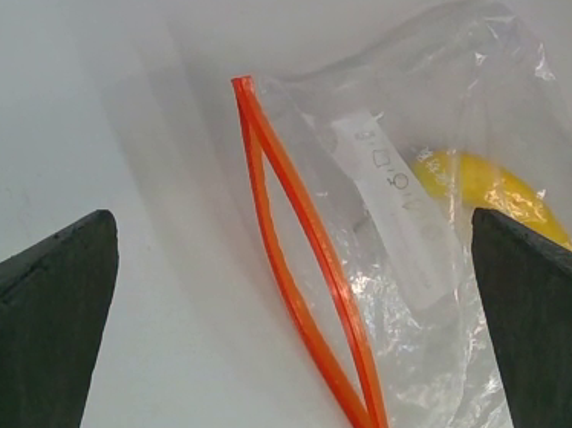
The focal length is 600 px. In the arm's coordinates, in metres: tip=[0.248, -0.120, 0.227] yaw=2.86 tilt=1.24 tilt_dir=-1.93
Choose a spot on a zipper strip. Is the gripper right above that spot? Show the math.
Zipper strip: at (367, 419)
Going straight down, the gripper lands at: (214, 306)
Gap right in the picture ~ 0.088 m
Gap up in the picture ~ -0.062 m
Picture right, in the arm's axes = (cos(yaw), sin(yaw)) = (cos(2.86), sin(2.86)) = (-0.961, 0.278)
Picture up, in the arm's axes = (-sin(yaw), cos(yaw)) = (-0.278, -0.961)
Move = gap right * picture right + gap up * picture up = 0.088 * (-0.961, 0.278) + (-0.062) * (-0.278, -0.961) = (-0.067, 0.084) m
Goal = tip + move = (0.248, -0.120) + (-0.067, 0.084) = (0.181, -0.036) m
Length of the move = sqrt((-0.067)**2 + 0.084**2) = 0.107 m
Lined up (within 0.02 m)? 0.107 >= 0.02, so no
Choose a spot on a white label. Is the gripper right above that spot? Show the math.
White label: at (418, 239)
Going straight down, the gripper lands at: (214, 306)
Gap right in the picture ~ 0.110 m
Gap up in the picture ~ 0.035 m
Picture right, in the arm's axes = (cos(yaw), sin(yaw)) = (cos(2.86), sin(2.86)) = (-0.961, 0.278)
Picture up, in the arm's axes = (-sin(yaw), cos(yaw)) = (-0.278, -0.961)
Move = gap right * picture right + gap up * picture up = 0.110 * (-0.961, 0.278) + 0.035 * (-0.278, -0.961) = (-0.115, -0.003) m
Goal = tip + move = (0.248, -0.120) + (-0.115, -0.003) = (0.133, -0.123) m
Length of the move = sqrt((-0.115)**2 + (-0.003)**2) = 0.115 m
Lined up (within 0.02 m)? 0.115 >= 0.02, so no
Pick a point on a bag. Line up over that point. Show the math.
Bag: at (425, 129)
Going straight down, the gripper lands at: (214, 306)
Gap right in the picture ~ 0.141 m
Gap up in the picture ~ 0.123 m
Picture right, in the arm's axes = (cos(yaw), sin(yaw)) = (cos(2.86), sin(2.86)) = (-0.961, 0.278)
Picture up, in the arm's axes = (-sin(yaw), cos(yaw)) = (-0.278, -0.961)
Move = gap right * picture right + gap up * picture up = 0.141 * (-0.961, 0.278) + 0.123 * (-0.278, -0.961) = (-0.170, -0.079) m
Goal = tip + move = (0.248, -0.120) + (-0.170, -0.079) = (0.078, -0.199) m
Length of the move = sqrt((-0.170)**2 + (-0.079)**2) = 0.187 m
Lined up before moving (within 0.02 m)? 0.187 >= 0.02, so no
